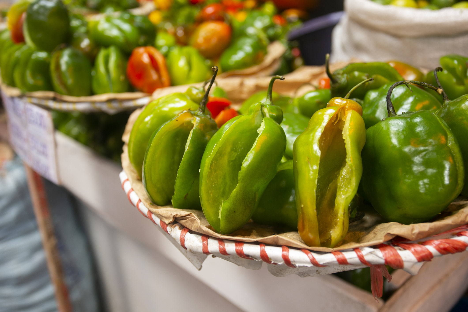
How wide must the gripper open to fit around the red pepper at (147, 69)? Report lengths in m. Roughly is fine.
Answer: Best guess: 0.05 m.
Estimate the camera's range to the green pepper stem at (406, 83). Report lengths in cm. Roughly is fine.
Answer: The camera is 29 cm from the green pepper stem at (406, 83).
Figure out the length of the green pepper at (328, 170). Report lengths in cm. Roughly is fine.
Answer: Around 10 cm long.
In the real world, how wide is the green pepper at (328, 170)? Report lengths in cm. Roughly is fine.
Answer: Something like 4 cm.
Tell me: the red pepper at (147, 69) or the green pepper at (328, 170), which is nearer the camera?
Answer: Looks like the green pepper.
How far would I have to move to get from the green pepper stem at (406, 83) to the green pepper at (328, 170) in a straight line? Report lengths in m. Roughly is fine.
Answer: Roughly 0.08 m in a straight line.
